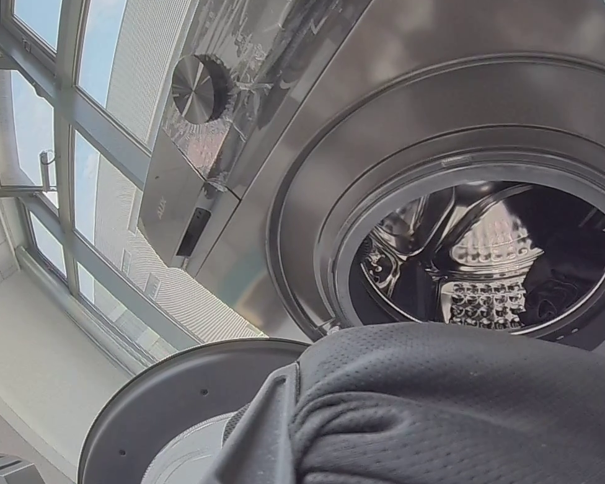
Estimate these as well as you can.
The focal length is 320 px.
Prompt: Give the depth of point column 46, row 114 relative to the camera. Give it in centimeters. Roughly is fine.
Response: about 159 centimeters

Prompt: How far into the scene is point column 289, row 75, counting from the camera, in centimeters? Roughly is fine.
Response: about 21 centimeters

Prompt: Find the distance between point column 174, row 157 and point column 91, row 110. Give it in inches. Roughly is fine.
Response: about 62 inches

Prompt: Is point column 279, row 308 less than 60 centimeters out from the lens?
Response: yes

